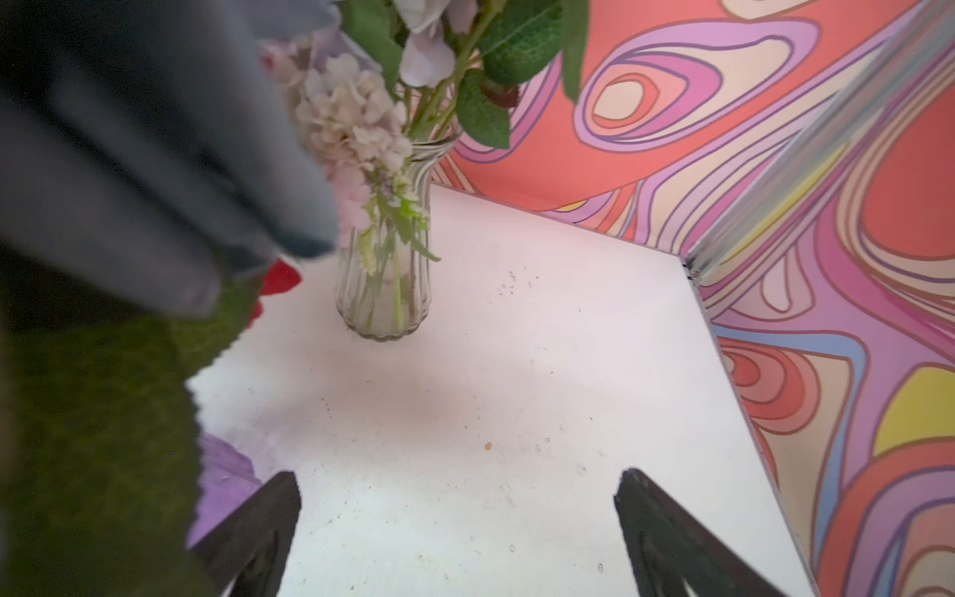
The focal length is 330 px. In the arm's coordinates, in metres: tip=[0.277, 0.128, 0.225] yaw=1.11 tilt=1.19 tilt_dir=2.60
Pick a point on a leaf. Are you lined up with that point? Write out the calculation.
Leaf: at (482, 117)
Spot straight below the gripper: (400, 565)
Offset right in the image ≈ 0.011 m
Offset up in the image ≈ 0.163 m
Image right, in the arm's axes = (cos(yaw), sin(yaw)) = (cos(1.11), sin(1.11)) = (0.445, 0.896)
Image up, in the arm's axes = (-sin(yaw), cos(yaw)) = (-0.896, 0.445)
Move = offset right · image right + offset up · image up = 0.011 · (0.445, 0.896) + 0.163 · (-0.896, 0.445) = (-0.141, 0.082) m
Goal = tip + move = (0.277, 0.128) + (-0.141, 0.082) = (0.136, 0.210) m
Distance to move = √((-0.141)² + 0.082²) = 0.163 m
Lined up (within 0.02 m)? 0.163 ≥ 0.02, so no
